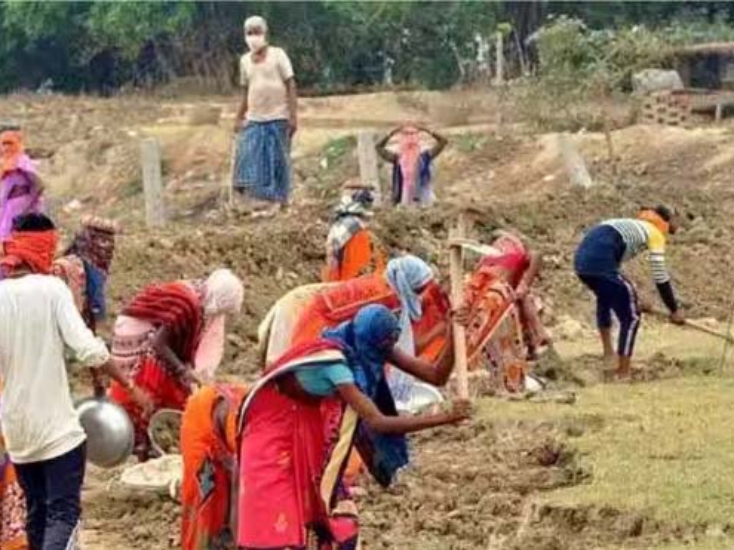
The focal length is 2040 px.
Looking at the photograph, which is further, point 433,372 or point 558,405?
point 558,405

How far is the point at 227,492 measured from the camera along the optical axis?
8.00 meters

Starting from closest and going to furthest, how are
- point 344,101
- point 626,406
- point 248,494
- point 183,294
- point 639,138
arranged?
point 248,494 → point 183,294 → point 626,406 → point 639,138 → point 344,101

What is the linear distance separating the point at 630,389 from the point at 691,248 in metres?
7.85

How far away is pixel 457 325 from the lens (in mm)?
8909

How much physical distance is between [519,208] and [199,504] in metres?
13.4

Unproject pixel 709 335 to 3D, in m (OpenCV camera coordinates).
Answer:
(2.86, 0.51, 17.02)

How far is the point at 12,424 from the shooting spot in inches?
311

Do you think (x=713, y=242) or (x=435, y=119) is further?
(x=435, y=119)

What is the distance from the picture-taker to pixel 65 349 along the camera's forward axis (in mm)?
8150

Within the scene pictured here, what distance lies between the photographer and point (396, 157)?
2050 cm

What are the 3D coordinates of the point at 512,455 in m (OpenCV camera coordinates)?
(0.78, 0.98, 10.99)

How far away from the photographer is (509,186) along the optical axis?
29996mm

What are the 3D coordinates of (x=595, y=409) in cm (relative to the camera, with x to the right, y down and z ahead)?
(137, 81, 1220)

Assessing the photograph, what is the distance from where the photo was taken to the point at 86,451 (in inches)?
353

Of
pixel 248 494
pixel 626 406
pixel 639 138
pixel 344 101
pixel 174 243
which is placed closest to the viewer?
pixel 248 494

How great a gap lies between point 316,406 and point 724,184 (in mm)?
21410

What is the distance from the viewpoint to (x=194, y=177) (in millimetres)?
34641

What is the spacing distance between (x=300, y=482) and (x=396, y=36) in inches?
1496

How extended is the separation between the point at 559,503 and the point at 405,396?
2922 mm

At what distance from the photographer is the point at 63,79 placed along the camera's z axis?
4859cm

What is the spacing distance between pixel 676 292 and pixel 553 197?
8.05 ft

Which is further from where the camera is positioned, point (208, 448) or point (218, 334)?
point (218, 334)
